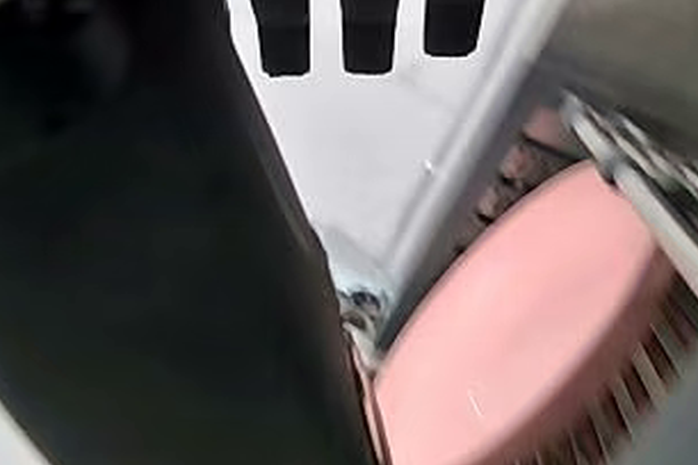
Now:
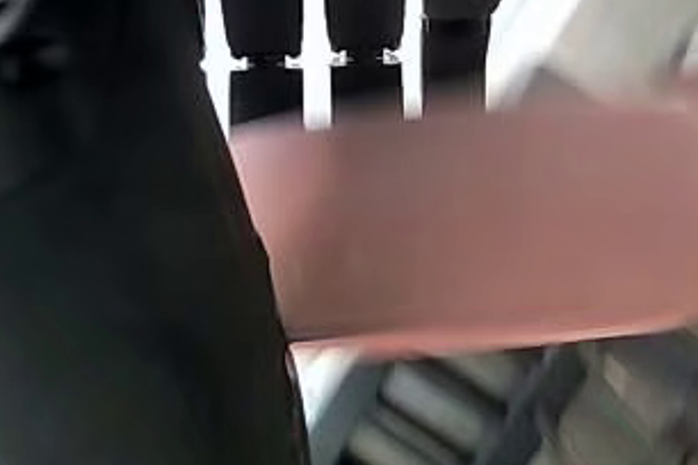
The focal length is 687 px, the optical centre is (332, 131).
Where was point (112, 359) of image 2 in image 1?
on the gripper
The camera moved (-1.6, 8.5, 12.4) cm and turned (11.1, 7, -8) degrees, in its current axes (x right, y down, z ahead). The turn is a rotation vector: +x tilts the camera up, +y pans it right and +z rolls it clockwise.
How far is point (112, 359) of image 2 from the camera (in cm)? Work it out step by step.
Same point in image 1: it moves with the camera, so can't triangulate
Estimated depth ≈ 5.7 cm
